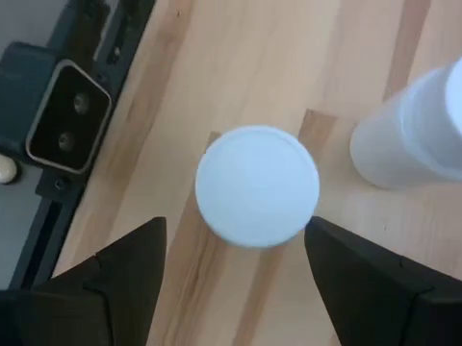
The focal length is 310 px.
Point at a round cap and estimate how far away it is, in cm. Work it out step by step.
Location: (258, 177)
Opposite edges: (195, 186), (319, 186)
Size in the image = 319 − 195 = 124 px
True size ≈ 3.5 cm
Distance from the camera = focal length × true size ÷ size in the image = 310 × 3.5 ÷ 124 = 8.8 cm
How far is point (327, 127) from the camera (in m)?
0.158
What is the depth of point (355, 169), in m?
0.154
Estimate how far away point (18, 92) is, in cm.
11.6
